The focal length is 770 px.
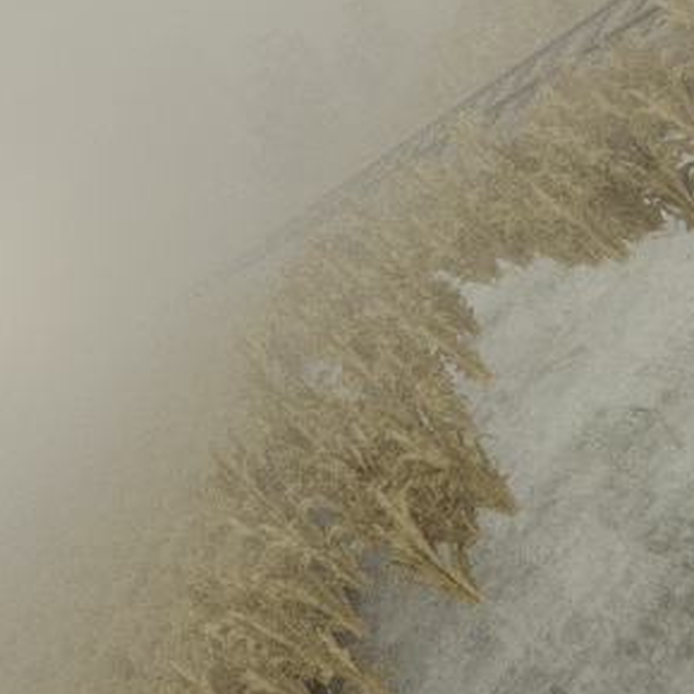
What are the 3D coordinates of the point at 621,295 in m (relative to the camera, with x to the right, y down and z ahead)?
(3.44, -0.74, 10.21)

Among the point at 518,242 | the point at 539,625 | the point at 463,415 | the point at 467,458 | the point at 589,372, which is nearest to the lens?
the point at 539,625

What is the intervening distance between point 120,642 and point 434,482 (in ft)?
30.8

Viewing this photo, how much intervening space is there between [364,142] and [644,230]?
2359 cm

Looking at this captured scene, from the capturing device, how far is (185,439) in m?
22.8

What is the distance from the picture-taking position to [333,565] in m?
9.93

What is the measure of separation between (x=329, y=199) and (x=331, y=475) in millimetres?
19694

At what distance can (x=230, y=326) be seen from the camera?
2923 centimetres

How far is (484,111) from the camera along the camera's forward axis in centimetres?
1761

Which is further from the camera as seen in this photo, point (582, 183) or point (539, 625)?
point (582, 183)

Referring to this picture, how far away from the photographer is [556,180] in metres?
9.77

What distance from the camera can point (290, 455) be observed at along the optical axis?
37.0ft

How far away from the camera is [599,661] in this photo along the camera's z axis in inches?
271

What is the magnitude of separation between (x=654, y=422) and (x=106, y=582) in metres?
14.3

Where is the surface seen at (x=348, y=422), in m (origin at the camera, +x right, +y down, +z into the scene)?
(-0.05, 1.08, 12.14)

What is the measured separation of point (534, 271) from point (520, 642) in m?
6.49

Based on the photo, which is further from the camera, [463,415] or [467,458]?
[463,415]

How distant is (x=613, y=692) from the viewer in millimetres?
6594

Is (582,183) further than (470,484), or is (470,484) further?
(582,183)

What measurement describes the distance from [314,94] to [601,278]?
33671 mm

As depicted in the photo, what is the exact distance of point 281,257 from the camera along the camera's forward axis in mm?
30325

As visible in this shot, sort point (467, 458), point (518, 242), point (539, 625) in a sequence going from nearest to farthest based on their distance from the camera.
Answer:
point (539, 625) → point (467, 458) → point (518, 242)
